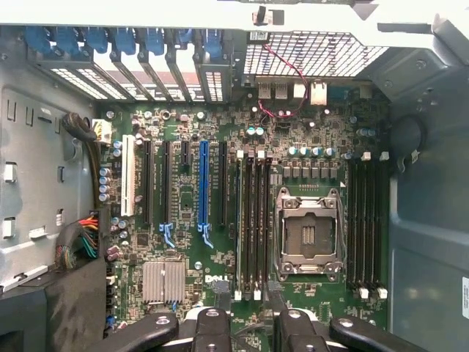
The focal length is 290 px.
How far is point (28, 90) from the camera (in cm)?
21.4
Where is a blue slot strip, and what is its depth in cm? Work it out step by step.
Location: (202, 225)
Opposite edges: (201, 141), (206, 244)
Size in the image = sqrt((206 - 201)^2 + (244 - 141)^2) = 103 px
Actual size: about 10.9 cm
Depth = focal length * actual size / size in the image = 290 * 10.9 / 103 = 30.7 cm
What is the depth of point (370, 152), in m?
0.323
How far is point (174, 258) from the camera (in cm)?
31.8
